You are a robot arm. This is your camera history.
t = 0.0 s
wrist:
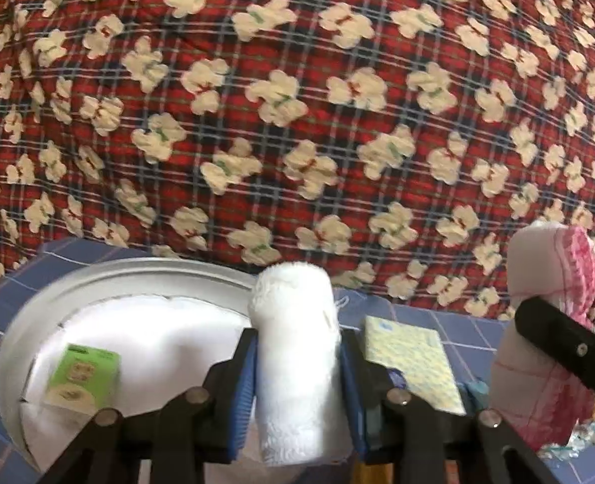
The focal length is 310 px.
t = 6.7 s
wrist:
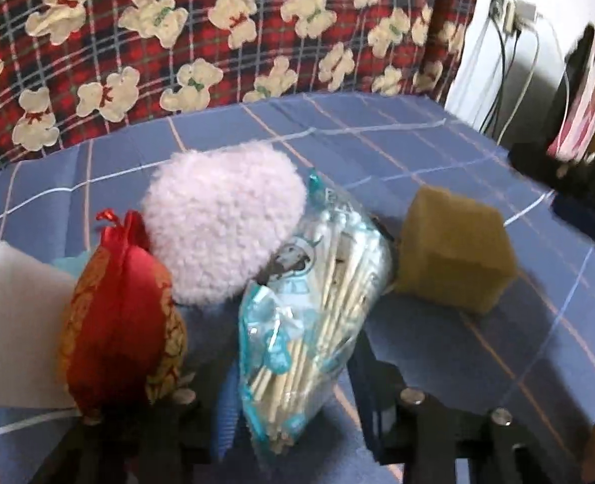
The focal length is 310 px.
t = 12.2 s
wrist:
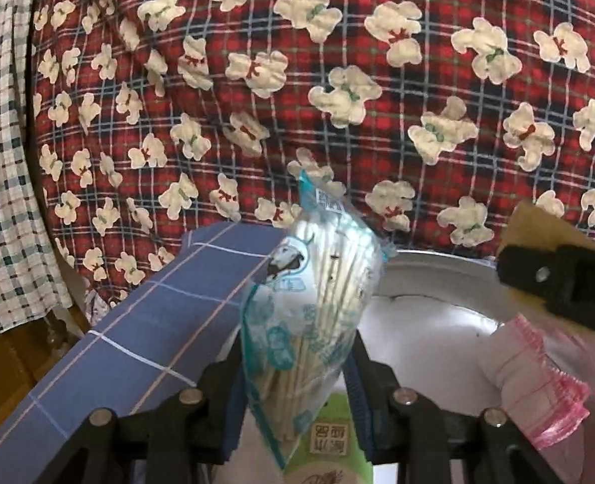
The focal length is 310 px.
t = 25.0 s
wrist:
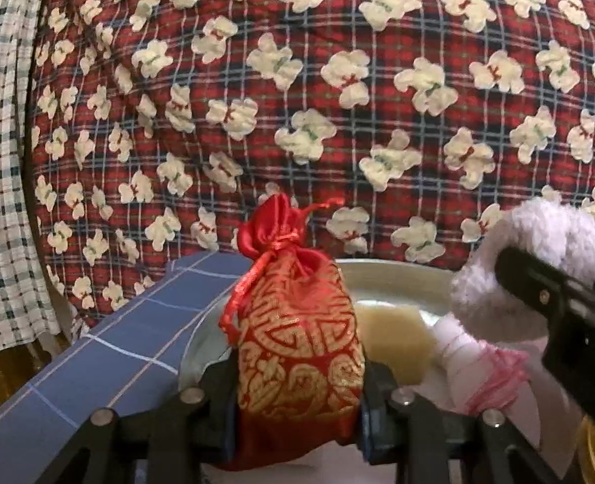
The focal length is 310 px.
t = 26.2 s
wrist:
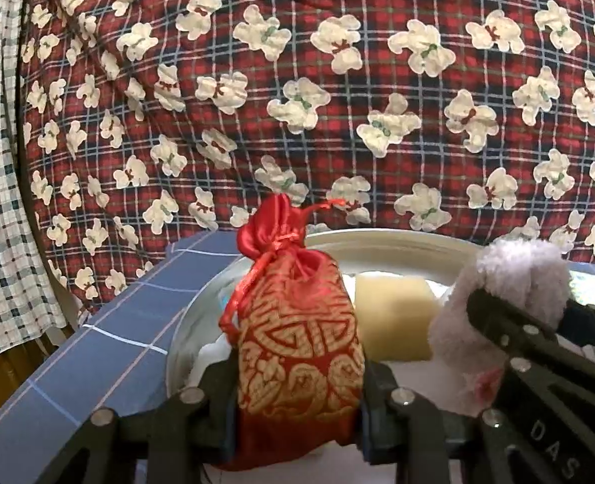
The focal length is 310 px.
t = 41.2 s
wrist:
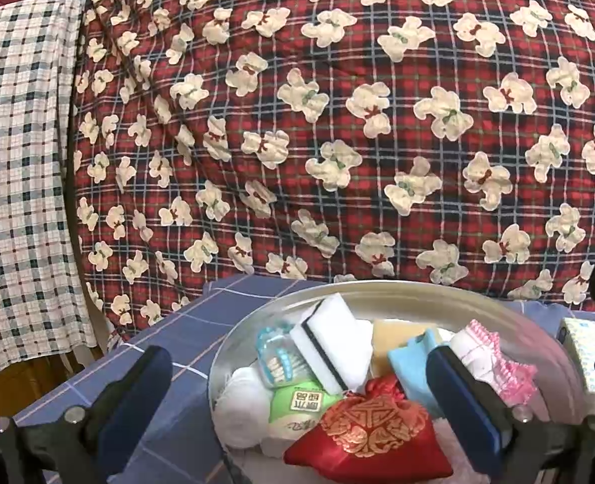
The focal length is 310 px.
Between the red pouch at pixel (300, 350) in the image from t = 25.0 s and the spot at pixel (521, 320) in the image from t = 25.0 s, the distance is 0.103 metres.
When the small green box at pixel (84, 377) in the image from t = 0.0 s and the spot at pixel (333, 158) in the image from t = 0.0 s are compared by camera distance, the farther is the spot at pixel (333, 158) in the image from t = 0.0 s.
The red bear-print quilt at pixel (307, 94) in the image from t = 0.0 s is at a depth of 0.355 metres.
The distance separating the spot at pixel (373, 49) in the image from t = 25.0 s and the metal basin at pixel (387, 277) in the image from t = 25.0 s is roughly 0.274 metres.
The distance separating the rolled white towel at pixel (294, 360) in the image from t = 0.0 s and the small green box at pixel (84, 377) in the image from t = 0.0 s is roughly 0.183 metres.
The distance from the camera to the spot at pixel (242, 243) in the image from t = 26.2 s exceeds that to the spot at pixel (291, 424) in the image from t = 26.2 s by 0.070 metres.
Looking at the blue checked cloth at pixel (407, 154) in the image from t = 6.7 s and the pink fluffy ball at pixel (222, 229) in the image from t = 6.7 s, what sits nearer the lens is the pink fluffy ball.
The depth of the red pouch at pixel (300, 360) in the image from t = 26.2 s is 0.077 metres.
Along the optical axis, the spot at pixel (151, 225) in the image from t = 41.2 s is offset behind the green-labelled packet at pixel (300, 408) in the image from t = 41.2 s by 0.401 metres.
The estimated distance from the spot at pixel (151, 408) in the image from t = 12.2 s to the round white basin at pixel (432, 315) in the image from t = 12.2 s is 0.244 metres.
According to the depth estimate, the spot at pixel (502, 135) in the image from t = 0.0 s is 0.381 metres from the camera.
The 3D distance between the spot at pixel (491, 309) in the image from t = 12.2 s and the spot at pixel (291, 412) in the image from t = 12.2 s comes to 0.225 metres.
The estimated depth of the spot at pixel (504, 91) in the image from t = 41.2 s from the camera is 0.297 metres.
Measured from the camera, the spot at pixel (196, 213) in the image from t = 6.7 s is 0.104 metres away.
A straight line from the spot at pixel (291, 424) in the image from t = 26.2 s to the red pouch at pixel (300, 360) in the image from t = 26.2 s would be 0.018 metres long.
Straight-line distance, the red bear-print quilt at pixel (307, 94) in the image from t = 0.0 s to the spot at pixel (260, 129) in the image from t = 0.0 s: 0.075 metres.
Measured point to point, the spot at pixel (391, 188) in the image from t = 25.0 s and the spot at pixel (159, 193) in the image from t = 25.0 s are 0.390 metres apart.
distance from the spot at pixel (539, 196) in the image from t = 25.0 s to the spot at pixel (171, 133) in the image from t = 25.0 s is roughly 0.552 metres
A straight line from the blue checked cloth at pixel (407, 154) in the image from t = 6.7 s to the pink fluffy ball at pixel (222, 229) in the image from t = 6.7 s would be 0.260 metres long.
